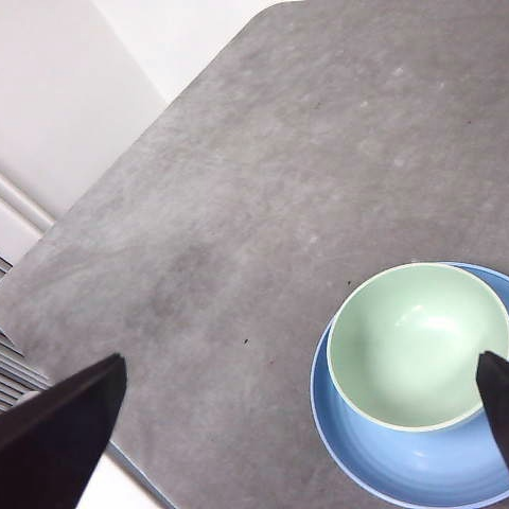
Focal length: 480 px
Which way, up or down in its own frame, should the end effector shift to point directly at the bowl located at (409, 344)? down
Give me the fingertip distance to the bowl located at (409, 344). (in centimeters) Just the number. 30.8
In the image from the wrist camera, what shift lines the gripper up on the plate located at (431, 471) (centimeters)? 9.4 right and 20.4 down
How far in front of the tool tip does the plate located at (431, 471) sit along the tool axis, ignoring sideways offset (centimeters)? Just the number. 16.5
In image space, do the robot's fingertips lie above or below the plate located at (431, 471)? above
